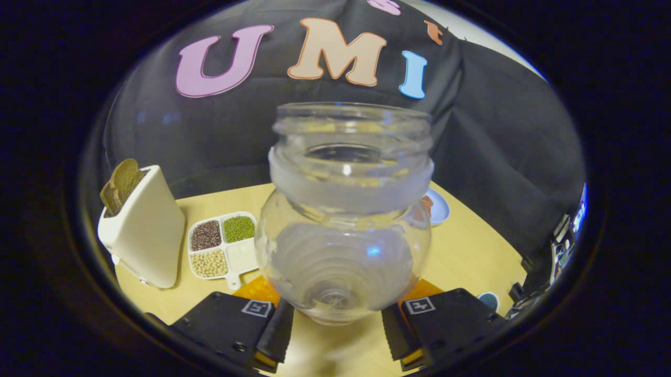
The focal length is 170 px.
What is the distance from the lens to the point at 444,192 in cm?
55.5

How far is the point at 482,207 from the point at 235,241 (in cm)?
117.4

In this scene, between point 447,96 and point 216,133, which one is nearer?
point 216,133

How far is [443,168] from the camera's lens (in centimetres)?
97.9

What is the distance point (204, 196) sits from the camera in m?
0.346

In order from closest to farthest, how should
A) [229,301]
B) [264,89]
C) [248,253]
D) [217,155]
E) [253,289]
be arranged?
1. [229,301]
2. [253,289]
3. [248,253]
4. [264,89]
5. [217,155]

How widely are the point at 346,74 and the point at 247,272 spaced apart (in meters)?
0.674

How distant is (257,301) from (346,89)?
0.644 m

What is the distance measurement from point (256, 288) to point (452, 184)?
1.175 m

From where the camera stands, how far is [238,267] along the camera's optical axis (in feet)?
0.707

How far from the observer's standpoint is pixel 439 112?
748 mm

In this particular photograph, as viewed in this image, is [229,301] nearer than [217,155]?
Yes

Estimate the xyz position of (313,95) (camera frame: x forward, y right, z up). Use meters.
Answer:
(0.456, -0.084, 0.365)

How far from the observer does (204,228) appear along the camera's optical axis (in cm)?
24.9

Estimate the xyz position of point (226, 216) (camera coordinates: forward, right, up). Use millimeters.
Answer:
(291, -229, -49)

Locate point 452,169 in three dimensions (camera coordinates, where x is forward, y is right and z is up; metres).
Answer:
(0.921, 0.724, 0.191)

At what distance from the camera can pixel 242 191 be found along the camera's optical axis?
391 millimetres

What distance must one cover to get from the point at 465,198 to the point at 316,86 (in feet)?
3.477

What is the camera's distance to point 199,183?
1.446 feet

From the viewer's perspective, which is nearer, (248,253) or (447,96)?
(248,253)

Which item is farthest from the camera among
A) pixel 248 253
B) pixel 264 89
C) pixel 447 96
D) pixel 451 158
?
pixel 451 158

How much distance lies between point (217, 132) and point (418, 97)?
0.840 metres

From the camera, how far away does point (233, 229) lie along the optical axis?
27.4 centimetres
